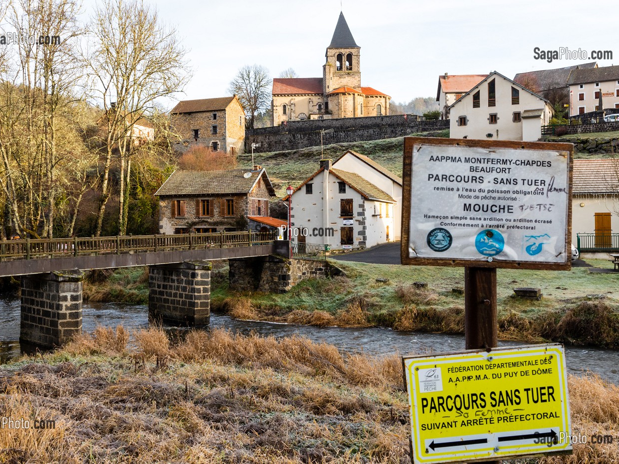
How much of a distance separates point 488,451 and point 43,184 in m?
33.0

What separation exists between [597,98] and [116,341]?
241 feet

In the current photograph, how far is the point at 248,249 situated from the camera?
2993 centimetres

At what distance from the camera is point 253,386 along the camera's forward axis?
407 inches

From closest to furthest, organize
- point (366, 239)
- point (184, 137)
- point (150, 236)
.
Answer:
1. point (150, 236)
2. point (366, 239)
3. point (184, 137)

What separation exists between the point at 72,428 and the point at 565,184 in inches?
264

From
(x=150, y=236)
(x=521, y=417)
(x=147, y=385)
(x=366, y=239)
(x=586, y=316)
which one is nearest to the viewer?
(x=521, y=417)

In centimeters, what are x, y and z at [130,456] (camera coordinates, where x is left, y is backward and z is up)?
(211, -651, -266)

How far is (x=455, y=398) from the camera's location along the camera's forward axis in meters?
3.80

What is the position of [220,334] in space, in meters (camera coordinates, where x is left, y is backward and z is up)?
(2.68, -16.71, -3.09)

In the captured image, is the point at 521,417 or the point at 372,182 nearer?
the point at 521,417

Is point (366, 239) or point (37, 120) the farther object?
point (366, 239)

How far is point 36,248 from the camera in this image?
68.4 ft

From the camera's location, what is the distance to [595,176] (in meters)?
33.7

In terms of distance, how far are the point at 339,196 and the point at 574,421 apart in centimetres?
3116

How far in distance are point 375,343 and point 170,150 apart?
18996mm

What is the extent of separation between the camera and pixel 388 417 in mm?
8568

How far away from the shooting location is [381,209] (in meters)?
41.6

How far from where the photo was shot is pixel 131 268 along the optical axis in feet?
121

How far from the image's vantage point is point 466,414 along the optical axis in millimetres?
3795

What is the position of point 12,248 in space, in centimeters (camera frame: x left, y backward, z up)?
(1090, -2013, -60)

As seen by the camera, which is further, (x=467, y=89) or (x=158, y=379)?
(x=467, y=89)

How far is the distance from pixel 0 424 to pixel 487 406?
6444 mm
